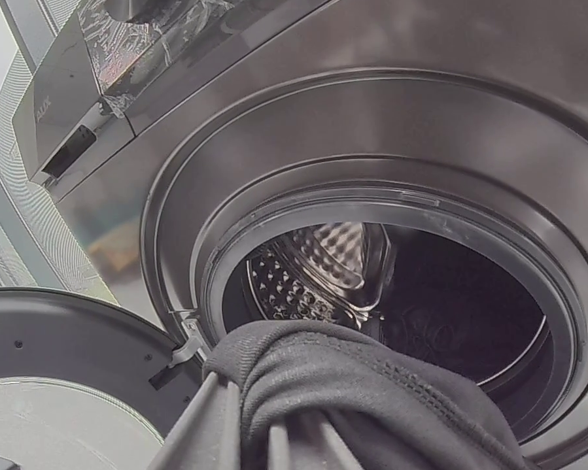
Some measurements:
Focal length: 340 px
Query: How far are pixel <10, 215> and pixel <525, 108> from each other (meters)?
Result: roughly 2.745 meters
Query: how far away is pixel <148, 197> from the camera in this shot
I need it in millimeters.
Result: Estimated at 266 millimeters.
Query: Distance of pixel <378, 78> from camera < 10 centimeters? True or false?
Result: false
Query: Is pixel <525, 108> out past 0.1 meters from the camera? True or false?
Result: true
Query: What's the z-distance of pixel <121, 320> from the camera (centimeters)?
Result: It's 31.2 centimeters away.
